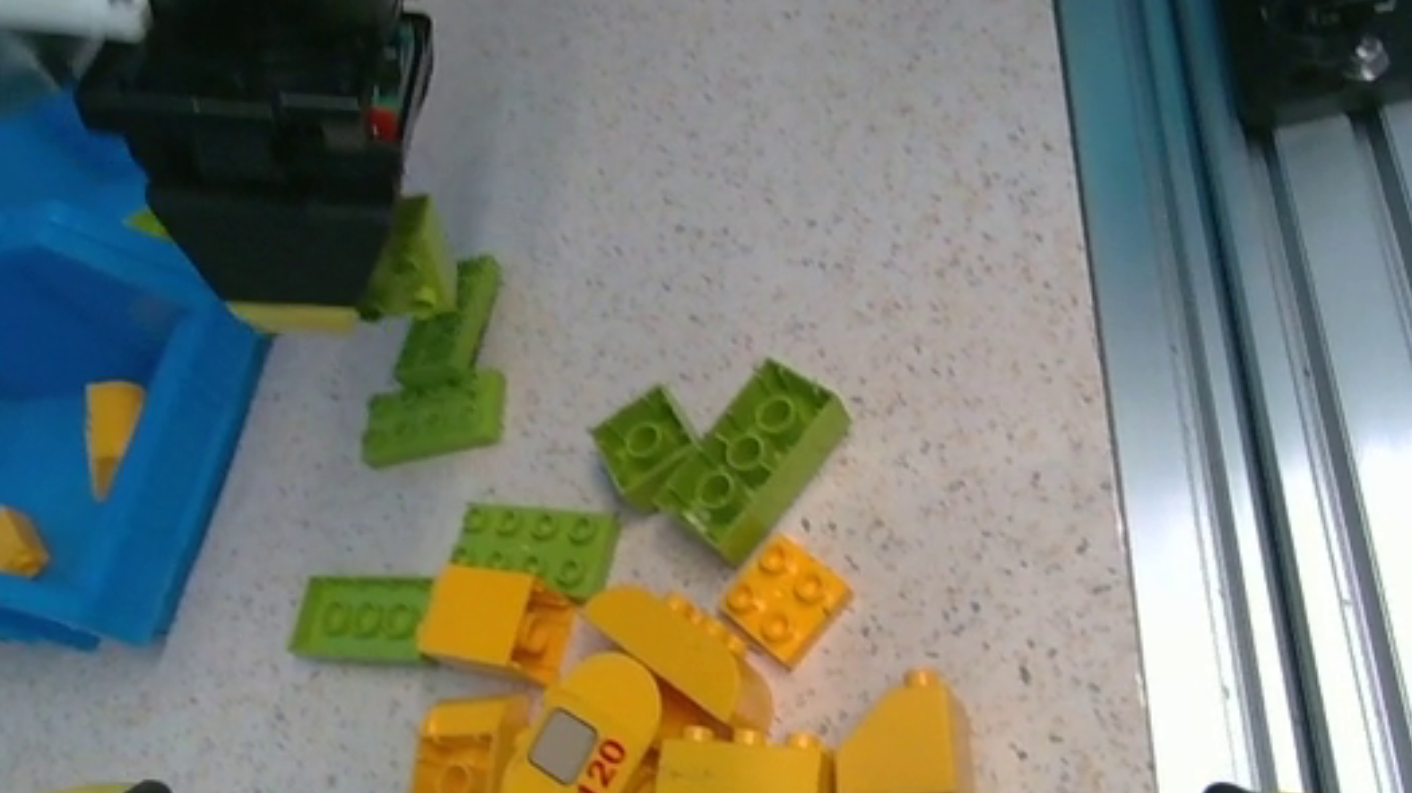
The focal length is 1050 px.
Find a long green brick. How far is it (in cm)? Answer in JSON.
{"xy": [359, 622], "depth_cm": 39.9}
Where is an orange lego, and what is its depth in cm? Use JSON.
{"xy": [789, 595], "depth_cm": 33.0}
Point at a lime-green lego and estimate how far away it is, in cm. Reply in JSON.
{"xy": [461, 415], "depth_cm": 42.1}
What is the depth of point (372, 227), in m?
0.264
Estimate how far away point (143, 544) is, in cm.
42.3
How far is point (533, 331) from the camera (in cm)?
44.0
